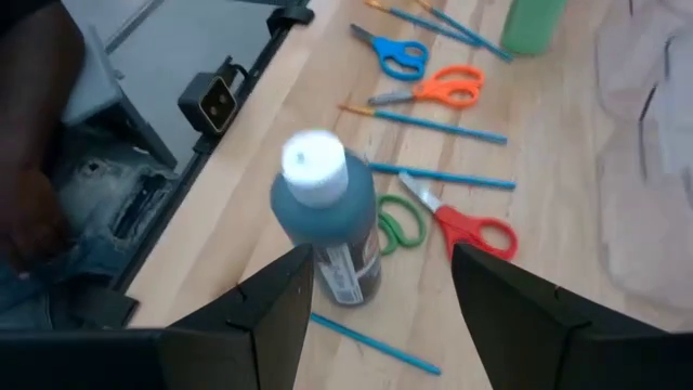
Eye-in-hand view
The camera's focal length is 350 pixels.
Test item: indicate whether the green scissors at (397, 239) is located left or right of the gripper.
Answer: Easy: right.
Say whether the arm needs to shift left or right to align with the blue bottle at (323, 190).
Answer: The answer is left.
How far ahead, along the approach direction, is the blue bottle at (323, 190) from the gripper fingers?
Answer: Estimated 1.5 inches.
Ignoring left-right and up-down, how far ahead of the fingers along the gripper's pointing direction is the green paint bottle at (533, 20)?
Answer: Roughly 11.7 inches ahead of the tips.
Relative to the gripper, is the green paint bottle at (533, 20) on the left? Answer yes or no.
Answer: No.
How deep is the green scissors at (397, 239) relative to the fingertips, in the gripper's pointing direction?
Answer: 6.3 inches forward.
Does the hand have to go higher or lower in its camera image to point at the green paint bottle at (533, 20)?
Answer: I'd say up.
